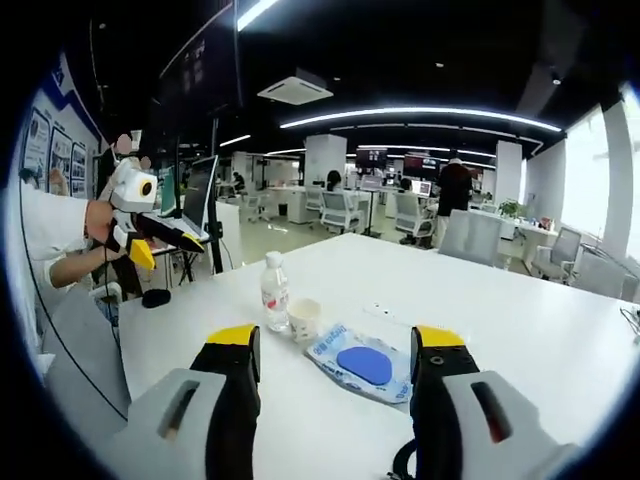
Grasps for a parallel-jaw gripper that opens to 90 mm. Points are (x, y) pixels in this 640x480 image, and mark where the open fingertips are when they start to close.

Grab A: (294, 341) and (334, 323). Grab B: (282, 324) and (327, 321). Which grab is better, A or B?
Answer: B

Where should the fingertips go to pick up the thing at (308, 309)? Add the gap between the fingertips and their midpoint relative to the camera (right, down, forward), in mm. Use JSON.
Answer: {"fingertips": [[284, 327], [323, 314]], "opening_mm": 90, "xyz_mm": [-52, 173, 392]}

